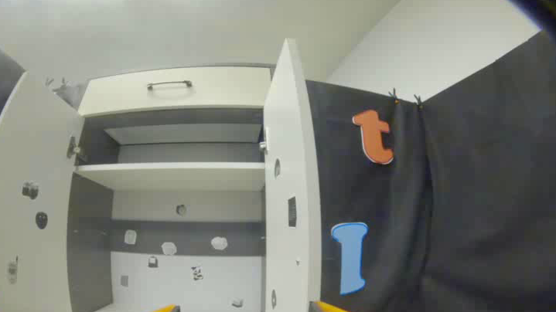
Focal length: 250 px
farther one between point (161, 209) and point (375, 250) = Point (375, 250)
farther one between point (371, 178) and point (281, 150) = Point (371, 178)
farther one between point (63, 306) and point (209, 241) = Point (209, 241)
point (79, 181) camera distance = 48.3 cm
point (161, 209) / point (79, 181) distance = 29.8 cm
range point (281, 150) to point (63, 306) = 59.2 cm
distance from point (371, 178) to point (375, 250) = 33.0 cm
